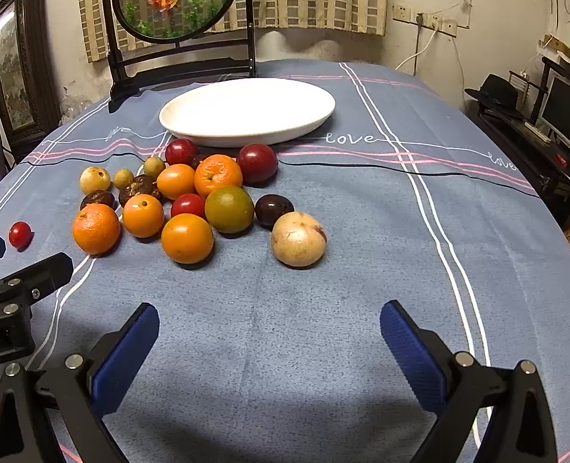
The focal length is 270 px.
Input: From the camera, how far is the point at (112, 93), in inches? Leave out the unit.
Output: 18
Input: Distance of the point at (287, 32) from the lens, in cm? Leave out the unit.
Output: 93
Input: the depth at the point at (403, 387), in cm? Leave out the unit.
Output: 12
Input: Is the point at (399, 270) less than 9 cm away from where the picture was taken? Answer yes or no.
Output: No
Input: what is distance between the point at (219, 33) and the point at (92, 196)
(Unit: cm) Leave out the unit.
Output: 102
